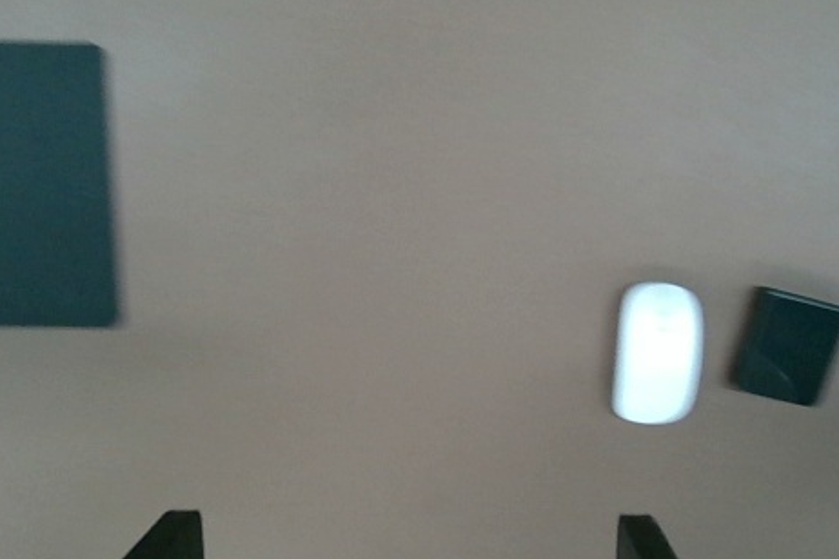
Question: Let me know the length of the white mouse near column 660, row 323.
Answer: About 11.4 cm

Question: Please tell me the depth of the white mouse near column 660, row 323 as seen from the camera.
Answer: About 53.0 cm

